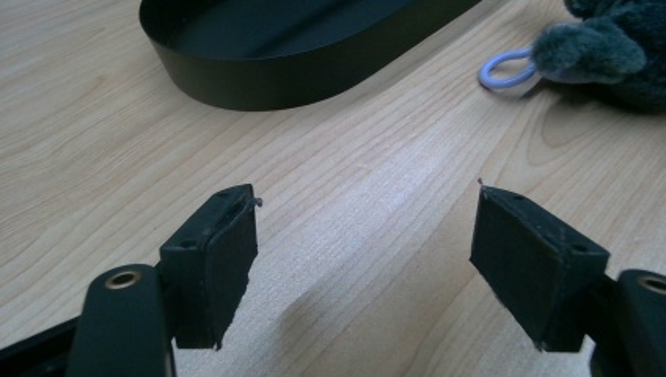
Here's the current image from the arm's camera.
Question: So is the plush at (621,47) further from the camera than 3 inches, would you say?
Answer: yes

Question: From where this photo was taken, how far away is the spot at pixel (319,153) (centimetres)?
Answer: 16.0

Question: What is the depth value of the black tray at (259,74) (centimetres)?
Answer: 16.3

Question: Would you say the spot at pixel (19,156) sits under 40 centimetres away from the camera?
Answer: yes

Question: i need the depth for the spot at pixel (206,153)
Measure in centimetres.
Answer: 16.7

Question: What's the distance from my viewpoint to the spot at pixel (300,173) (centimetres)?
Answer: 15.4

